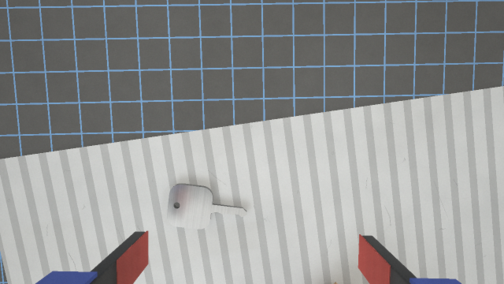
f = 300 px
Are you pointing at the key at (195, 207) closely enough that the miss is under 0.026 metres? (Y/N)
N.
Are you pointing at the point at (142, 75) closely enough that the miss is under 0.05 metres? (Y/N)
N.
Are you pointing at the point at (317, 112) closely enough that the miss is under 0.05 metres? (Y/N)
N.
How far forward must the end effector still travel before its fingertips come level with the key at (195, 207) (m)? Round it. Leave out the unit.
0.04
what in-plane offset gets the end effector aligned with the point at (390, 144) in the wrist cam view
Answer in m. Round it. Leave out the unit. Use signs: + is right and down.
0.09, -0.05
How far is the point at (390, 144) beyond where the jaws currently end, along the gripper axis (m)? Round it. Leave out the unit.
0.04
